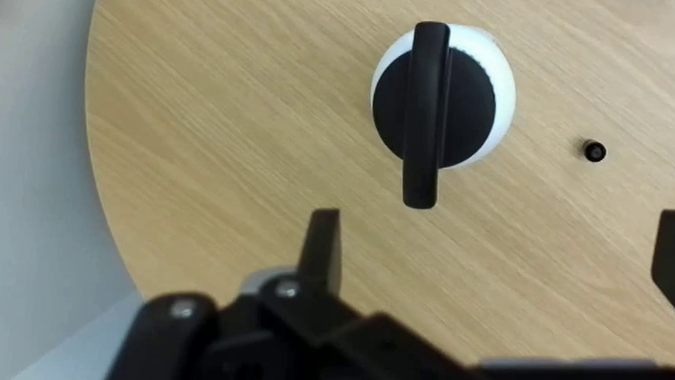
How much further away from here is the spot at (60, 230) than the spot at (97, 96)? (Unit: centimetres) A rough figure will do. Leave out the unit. 19
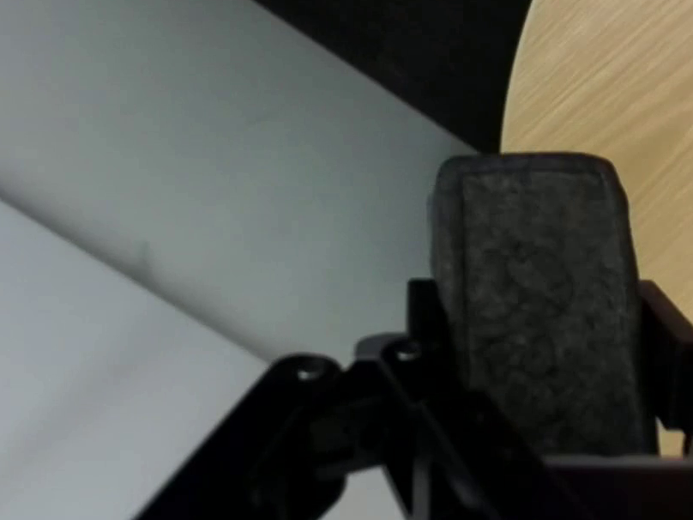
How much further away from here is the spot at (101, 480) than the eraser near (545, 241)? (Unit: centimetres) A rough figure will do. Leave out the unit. 22
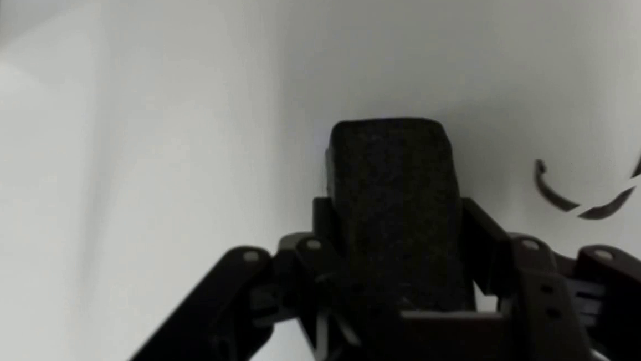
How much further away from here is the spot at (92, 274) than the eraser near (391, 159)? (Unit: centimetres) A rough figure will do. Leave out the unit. 7
